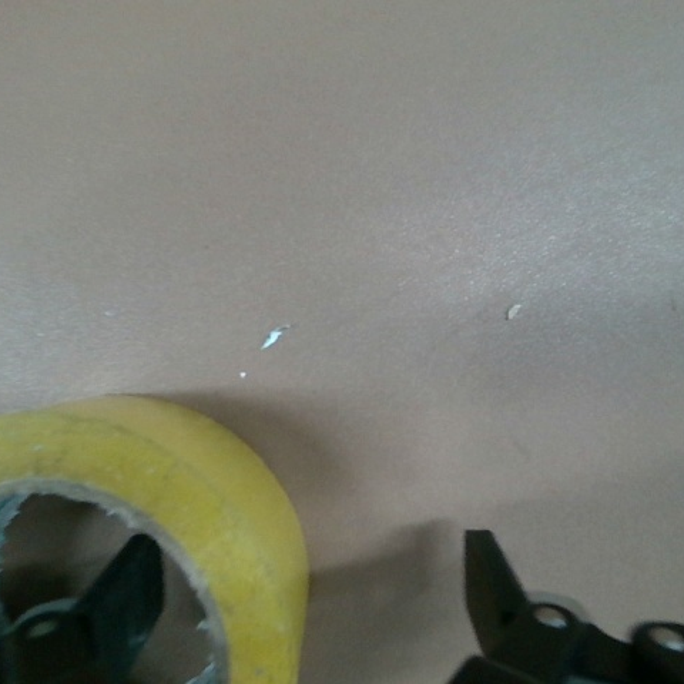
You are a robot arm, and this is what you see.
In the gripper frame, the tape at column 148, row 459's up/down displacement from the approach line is 41 millimetres up.
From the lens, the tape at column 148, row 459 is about 115 millimetres away.
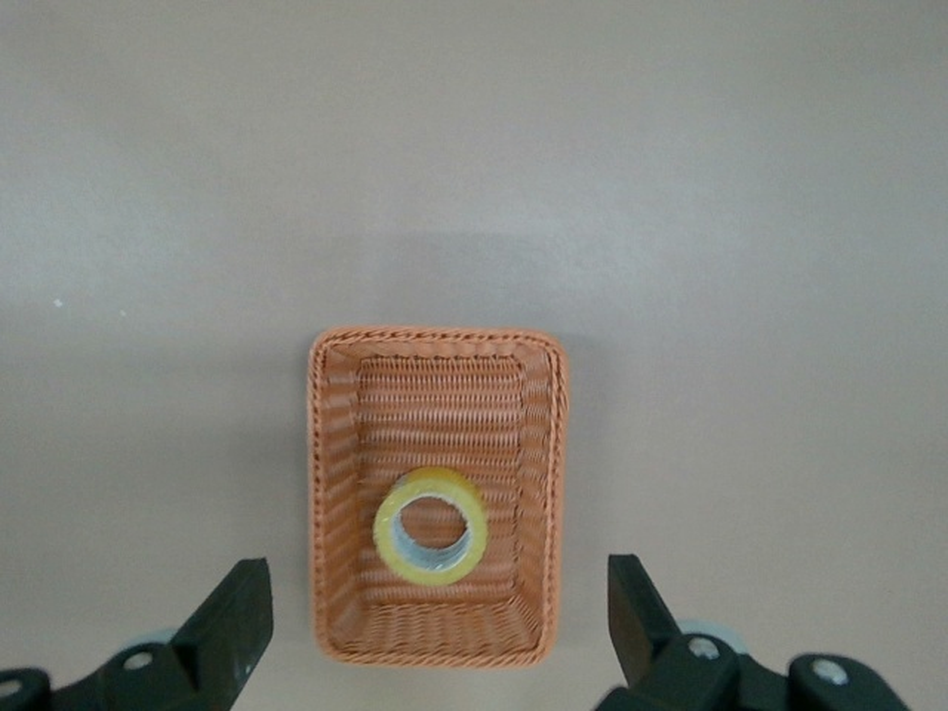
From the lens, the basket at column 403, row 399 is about 602 millimetres away.
